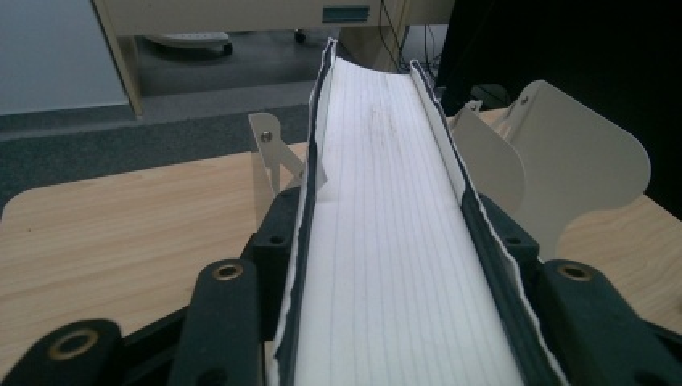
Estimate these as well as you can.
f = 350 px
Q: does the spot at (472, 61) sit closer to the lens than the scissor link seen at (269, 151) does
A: no
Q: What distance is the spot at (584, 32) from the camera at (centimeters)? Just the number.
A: 112.3
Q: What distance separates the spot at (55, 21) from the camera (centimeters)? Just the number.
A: 117.3
